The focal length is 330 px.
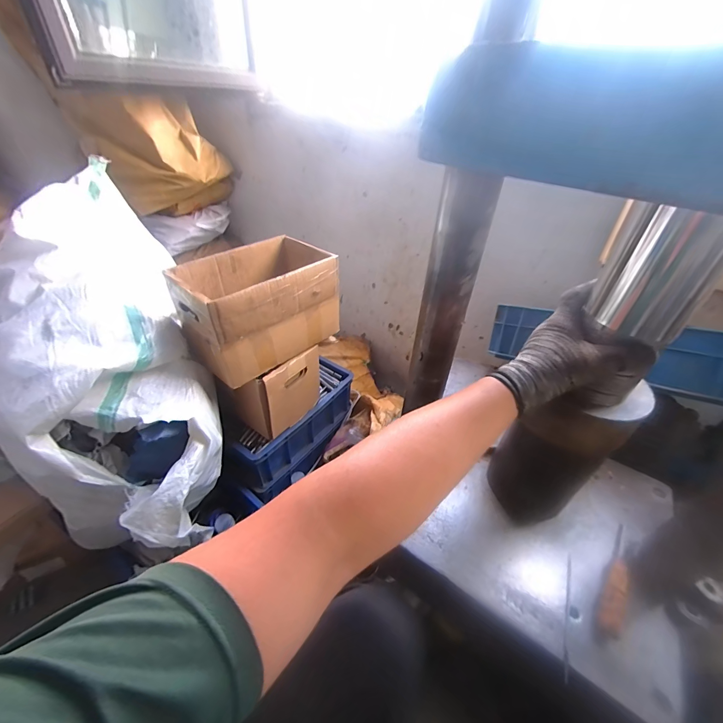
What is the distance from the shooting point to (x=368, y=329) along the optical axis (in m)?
1.37

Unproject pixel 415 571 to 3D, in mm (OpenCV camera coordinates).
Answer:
(121, 471, 739)

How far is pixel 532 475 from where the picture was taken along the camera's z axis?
21.15 inches

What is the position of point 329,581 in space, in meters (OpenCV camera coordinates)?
(-0.024, 0.162, 0.244)

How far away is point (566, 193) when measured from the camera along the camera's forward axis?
2.584 ft

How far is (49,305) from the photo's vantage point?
0.62 metres

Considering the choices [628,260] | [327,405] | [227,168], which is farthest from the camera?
[227,168]

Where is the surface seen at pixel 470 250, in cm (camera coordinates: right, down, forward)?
(12.9, -13.1, 39.1)

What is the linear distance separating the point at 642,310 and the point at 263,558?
419mm

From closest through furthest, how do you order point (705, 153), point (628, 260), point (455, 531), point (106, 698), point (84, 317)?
point (106, 698) → point (705, 153) → point (628, 260) → point (455, 531) → point (84, 317)

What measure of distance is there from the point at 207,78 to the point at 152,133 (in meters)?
0.26

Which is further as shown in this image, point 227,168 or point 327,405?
point 227,168

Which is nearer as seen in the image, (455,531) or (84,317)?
(455,531)

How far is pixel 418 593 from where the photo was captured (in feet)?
2.38

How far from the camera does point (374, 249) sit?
3.809 ft

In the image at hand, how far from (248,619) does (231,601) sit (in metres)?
0.01

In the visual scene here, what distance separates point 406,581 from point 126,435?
647mm

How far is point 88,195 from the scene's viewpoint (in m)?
0.78

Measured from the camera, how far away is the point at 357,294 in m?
1.31

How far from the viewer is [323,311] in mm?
769

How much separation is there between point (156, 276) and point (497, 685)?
1.28 meters

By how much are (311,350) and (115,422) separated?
1.334ft

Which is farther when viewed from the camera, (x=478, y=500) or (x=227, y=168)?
(x=227, y=168)
